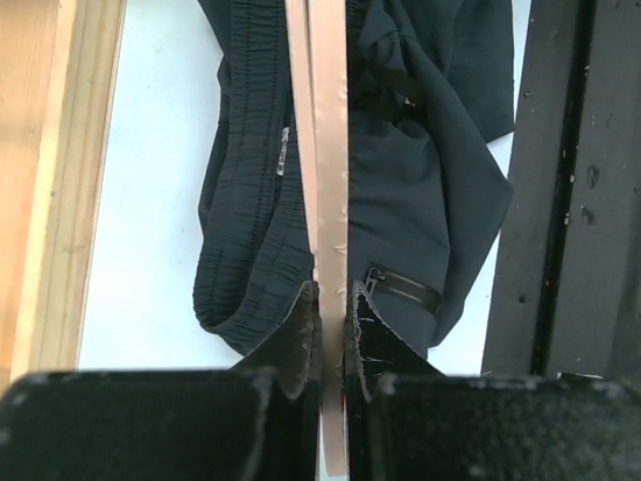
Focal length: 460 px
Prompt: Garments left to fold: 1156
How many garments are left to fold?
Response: 1156 garments

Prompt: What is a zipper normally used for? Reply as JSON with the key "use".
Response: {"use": "opening and closing fabric, such as a pocket"}

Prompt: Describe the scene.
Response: A black gripper holds a long, pale pinkish strip over a dark garment with a gathered waistband and a zip. The garment lies on a white surface, with light wood on the left and a dark, worn surface on the right.

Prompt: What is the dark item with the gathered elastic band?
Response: A piece of clothing, likely shorts

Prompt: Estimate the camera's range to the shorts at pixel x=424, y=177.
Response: 11.3 in

